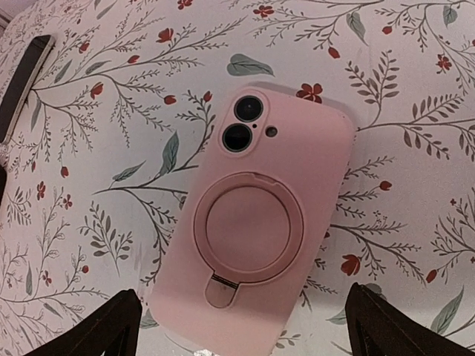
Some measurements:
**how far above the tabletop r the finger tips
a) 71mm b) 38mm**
b) 38mm

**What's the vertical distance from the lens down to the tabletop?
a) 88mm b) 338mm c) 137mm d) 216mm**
c) 137mm

